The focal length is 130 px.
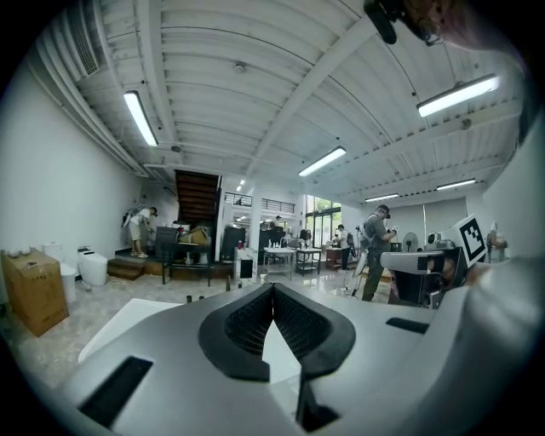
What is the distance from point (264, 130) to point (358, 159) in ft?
6.97

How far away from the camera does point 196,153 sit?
2.67 meters

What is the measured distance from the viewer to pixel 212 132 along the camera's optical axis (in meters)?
2.03

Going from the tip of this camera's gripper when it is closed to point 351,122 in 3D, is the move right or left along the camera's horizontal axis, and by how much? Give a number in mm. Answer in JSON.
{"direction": "right", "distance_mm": 1240}

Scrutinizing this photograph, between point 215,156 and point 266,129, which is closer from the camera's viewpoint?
point 266,129

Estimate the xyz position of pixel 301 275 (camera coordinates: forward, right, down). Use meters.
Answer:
(3.618, 0.884, 1.679)

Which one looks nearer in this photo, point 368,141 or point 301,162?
point 368,141

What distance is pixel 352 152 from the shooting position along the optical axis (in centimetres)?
224.9

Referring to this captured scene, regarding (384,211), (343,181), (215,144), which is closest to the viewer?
(384,211)

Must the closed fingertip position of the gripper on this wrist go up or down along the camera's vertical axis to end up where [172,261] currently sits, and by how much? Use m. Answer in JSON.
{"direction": "down", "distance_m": 0.925}

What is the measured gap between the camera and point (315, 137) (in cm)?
206.0

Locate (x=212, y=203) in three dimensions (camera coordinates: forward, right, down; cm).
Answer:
(439.4, -211.6, -55.2)

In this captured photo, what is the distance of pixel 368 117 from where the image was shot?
1.37 m

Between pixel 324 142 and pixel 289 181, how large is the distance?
6.484 ft

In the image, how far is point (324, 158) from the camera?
2.15 metres

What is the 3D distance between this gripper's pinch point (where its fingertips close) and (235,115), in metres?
2.37

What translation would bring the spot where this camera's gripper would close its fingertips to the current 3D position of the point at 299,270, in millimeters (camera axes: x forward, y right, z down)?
(3843, 893, 1598)

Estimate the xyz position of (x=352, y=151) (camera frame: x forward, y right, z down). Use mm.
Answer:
(2225, 1662, -1405)

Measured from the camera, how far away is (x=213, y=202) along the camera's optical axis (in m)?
4.35

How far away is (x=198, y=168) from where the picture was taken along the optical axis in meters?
2.90

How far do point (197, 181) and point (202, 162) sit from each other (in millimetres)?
784

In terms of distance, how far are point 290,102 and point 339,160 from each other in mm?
1862

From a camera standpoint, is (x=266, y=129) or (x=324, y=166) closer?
(x=266, y=129)

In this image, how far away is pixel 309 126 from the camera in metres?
1.82

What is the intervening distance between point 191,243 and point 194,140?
2269 mm

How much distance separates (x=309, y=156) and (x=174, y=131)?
2791mm

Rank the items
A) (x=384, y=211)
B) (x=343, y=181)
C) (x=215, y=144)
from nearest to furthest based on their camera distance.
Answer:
(x=384, y=211)
(x=215, y=144)
(x=343, y=181)
